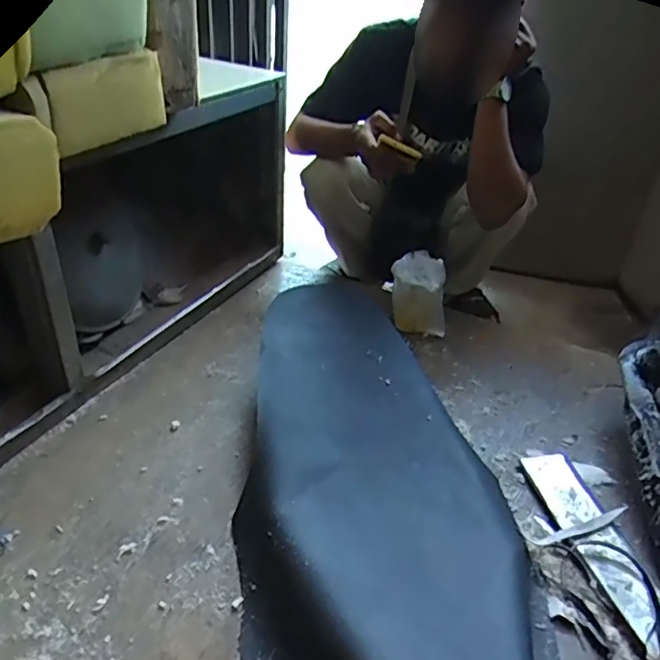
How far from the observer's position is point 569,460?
0.89 m

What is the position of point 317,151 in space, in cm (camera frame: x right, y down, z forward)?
(-2.5, -35.9, 116.7)

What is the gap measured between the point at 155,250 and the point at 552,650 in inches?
35.59

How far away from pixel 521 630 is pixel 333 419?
1.131 ft

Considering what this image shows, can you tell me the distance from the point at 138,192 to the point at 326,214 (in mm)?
410

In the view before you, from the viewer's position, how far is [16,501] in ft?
2.47

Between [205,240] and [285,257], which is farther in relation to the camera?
[285,257]

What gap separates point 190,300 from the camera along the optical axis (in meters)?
1.09

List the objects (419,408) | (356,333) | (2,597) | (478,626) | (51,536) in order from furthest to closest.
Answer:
1. (356,333)
2. (419,408)
3. (51,536)
4. (2,597)
5. (478,626)

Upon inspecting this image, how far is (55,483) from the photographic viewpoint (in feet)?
2.55

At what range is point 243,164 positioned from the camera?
3.753 feet

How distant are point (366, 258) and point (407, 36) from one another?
51.1cm

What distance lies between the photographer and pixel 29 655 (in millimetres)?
598

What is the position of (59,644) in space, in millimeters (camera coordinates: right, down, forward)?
(-284, 330, 610)

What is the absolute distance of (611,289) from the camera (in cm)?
175.5

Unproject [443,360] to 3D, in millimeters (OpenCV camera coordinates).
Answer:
(209, 56, 1066)

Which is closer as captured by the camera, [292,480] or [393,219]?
[292,480]

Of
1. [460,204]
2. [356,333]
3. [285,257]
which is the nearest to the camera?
[356,333]

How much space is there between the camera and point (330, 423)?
0.81 metres

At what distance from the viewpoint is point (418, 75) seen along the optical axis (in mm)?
1106

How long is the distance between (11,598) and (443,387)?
2.265 ft

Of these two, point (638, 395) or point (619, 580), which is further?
point (638, 395)

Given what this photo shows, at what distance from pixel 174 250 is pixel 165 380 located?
288 mm
